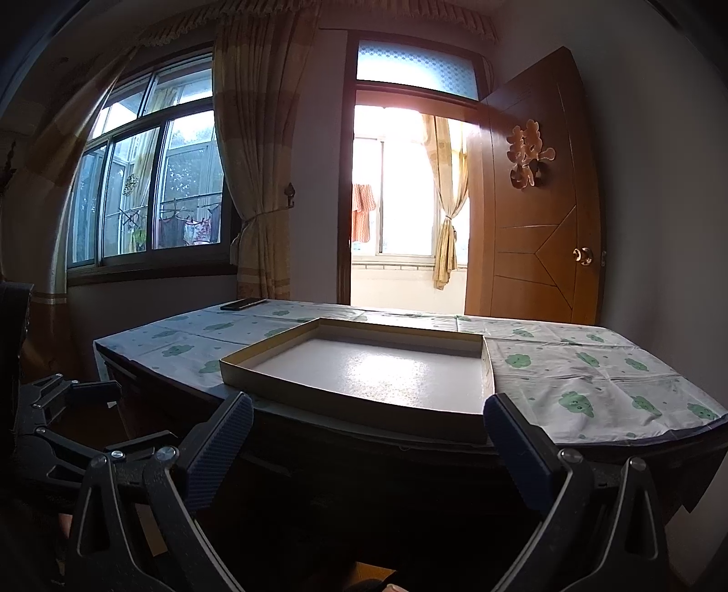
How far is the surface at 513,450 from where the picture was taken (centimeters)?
7.1

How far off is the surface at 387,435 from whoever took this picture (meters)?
0.178

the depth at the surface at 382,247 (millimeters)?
2823

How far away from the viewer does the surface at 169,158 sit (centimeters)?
105.1

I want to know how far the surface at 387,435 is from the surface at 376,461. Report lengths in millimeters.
21

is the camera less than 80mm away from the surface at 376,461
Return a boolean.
False

